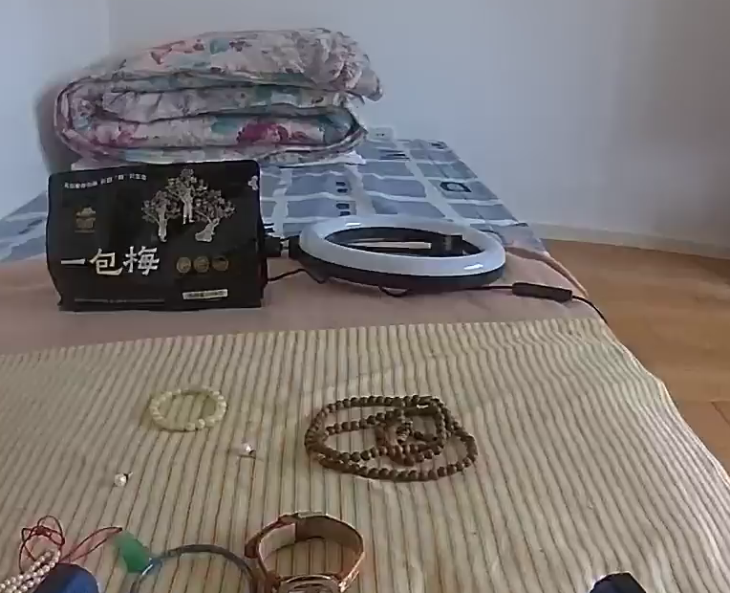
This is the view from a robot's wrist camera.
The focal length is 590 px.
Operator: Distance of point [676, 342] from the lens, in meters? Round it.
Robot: ~1.31 m
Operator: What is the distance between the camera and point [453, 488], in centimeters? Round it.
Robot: ~36 cm
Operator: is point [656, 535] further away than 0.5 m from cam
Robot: no
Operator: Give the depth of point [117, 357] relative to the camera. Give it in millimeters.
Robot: ~496 mm
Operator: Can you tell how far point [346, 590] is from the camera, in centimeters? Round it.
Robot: ~28 cm
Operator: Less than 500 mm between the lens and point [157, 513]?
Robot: yes
